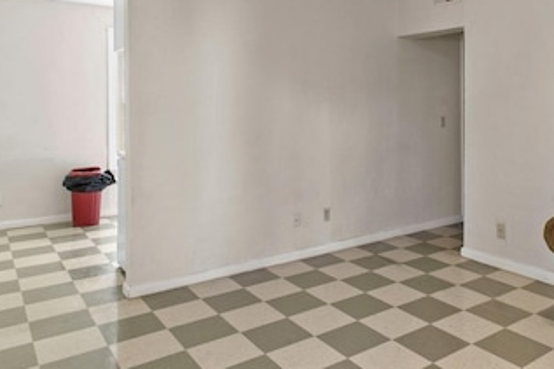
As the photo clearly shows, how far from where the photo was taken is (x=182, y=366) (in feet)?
8.98

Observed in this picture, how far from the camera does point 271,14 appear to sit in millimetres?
3953

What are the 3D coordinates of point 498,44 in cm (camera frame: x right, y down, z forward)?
(183, -114, 353)

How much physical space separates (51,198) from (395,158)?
157 inches

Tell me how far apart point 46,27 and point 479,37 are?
4.81m

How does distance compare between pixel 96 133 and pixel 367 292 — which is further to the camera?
pixel 96 133

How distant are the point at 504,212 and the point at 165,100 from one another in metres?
2.79

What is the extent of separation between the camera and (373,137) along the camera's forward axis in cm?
461

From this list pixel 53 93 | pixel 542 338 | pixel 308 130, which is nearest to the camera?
pixel 542 338

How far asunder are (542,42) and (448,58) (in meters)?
1.74

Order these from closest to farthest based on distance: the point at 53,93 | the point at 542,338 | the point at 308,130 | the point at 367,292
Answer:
the point at 542,338 < the point at 367,292 < the point at 308,130 < the point at 53,93

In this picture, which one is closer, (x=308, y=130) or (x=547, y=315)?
(x=547, y=315)

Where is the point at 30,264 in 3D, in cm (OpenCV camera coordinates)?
(-200, 62, 463)

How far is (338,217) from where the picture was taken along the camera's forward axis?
4.54 meters

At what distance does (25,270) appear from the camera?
4490 mm

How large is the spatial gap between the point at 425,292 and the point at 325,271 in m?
0.87

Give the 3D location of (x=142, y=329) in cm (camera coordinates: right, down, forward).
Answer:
(-75, 83, 320)

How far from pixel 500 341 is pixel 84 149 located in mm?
5171

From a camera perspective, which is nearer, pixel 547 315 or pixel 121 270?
pixel 547 315

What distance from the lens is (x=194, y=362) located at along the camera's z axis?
276cm

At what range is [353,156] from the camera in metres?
4.54

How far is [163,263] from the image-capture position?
150 inches

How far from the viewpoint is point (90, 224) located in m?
5.94
